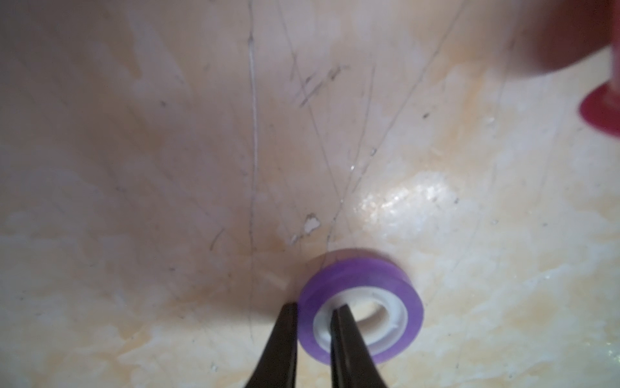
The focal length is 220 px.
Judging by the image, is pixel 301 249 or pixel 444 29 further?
pixel 301 249

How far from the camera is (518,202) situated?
0.082 m

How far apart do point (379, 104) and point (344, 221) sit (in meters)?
0.039

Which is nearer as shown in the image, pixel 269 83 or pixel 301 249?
pixel 269 83

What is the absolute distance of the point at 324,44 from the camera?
0.193 feet

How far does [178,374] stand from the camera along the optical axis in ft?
0.348

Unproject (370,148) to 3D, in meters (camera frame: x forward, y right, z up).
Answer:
(0.071, 0.019, 0.013)

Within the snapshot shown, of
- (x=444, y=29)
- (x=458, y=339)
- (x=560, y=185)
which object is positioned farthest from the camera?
(x=458, y=339)

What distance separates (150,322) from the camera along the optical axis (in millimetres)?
92

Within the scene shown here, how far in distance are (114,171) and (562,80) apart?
14.1 centimetres

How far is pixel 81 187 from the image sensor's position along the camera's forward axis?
0.068 m

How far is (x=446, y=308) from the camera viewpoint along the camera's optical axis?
0.336ft

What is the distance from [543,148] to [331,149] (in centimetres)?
7.4

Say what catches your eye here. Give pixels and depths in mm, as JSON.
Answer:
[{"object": "purple tape roll", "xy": [396, 285], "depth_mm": 87}]

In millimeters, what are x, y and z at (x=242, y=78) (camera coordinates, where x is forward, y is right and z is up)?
(60, -19, 29)

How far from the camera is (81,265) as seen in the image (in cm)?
7.9

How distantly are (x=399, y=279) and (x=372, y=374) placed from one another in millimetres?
38

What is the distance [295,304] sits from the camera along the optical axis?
0.092 m
